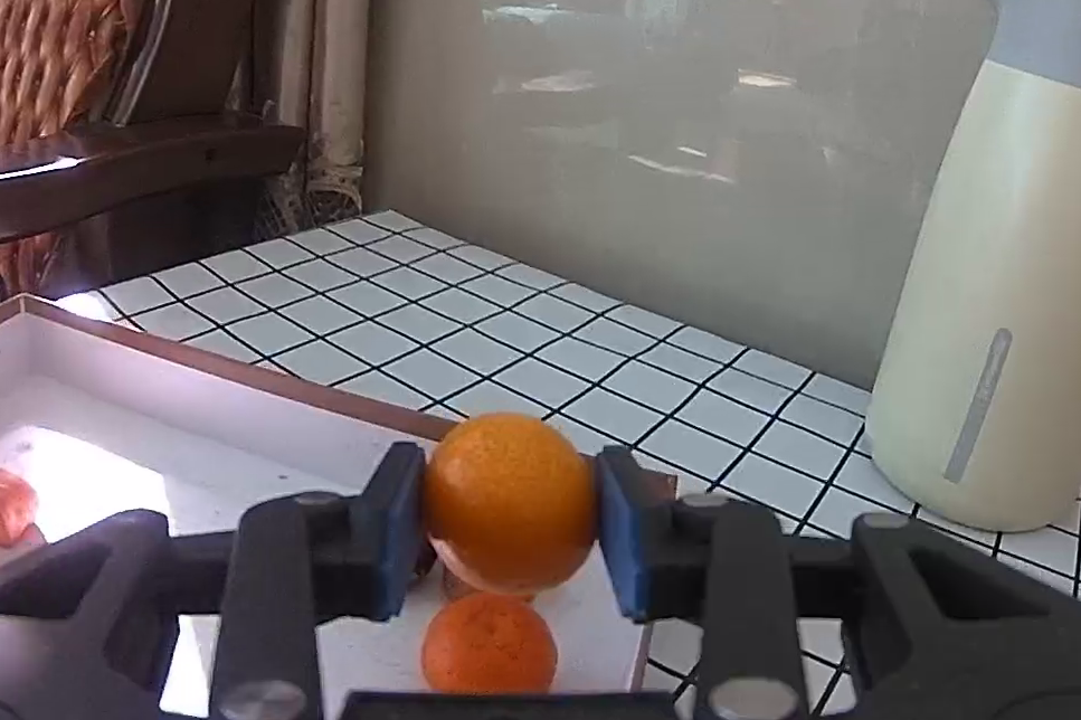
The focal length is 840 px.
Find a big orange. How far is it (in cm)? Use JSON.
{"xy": [510, 494], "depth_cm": 12.4}
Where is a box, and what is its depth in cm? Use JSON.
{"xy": [113, 418], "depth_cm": 36.7}
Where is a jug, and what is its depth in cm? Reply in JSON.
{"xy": [1037, 257], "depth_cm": 31.7}
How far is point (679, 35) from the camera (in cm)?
55.3
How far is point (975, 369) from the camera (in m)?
0.340
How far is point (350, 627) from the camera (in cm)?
27.6
